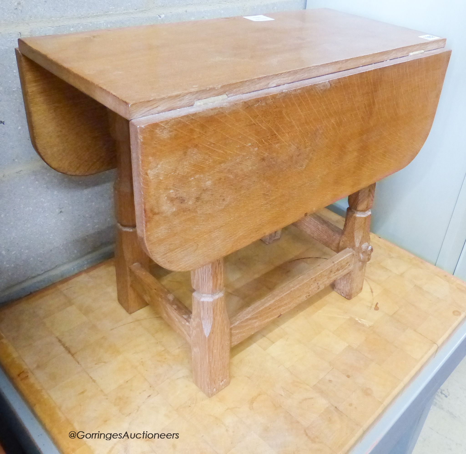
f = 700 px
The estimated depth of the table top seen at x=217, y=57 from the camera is 42 inches.
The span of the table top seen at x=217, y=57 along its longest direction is 25 inches.
